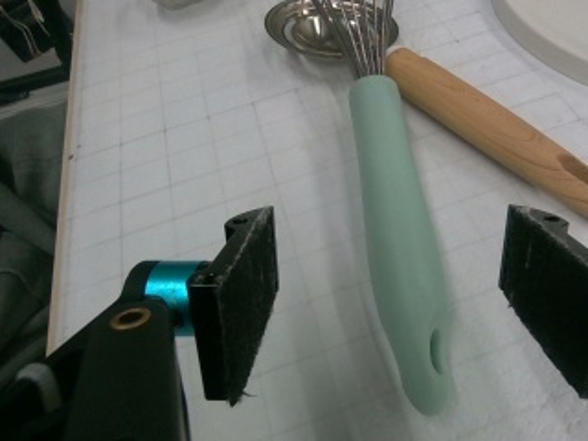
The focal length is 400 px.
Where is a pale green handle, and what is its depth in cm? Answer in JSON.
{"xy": [405, 256], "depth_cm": 13.2}
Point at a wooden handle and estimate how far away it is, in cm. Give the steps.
Location: (463, 109)
Edges: (489, 156), (515, 116)
Size in the image = sqrt((515 - 489)^2 + (156 - 116)^2) = 48 px
Physical size: about 2.0 cm
Depth = focal length * physical size / size in the image = 400 * 2.0 / 48 = 16.7 cm
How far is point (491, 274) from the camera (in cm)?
14.8
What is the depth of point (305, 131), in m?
0.20
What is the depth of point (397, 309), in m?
0.13
